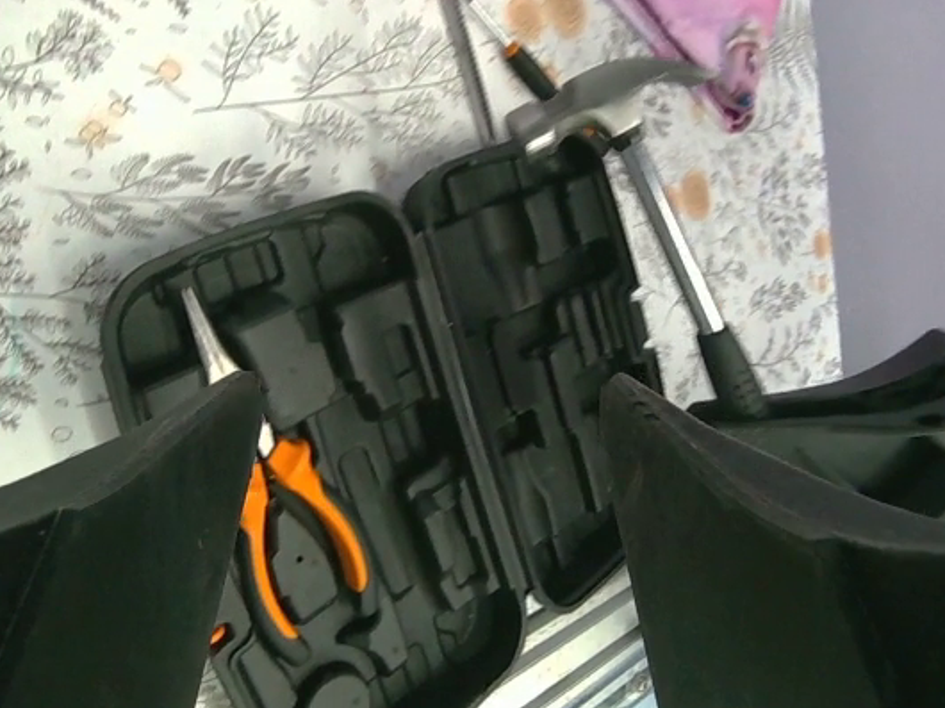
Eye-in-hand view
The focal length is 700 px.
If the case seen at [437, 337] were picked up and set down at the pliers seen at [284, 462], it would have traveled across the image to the left.
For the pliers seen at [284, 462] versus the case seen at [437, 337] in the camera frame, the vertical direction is down.
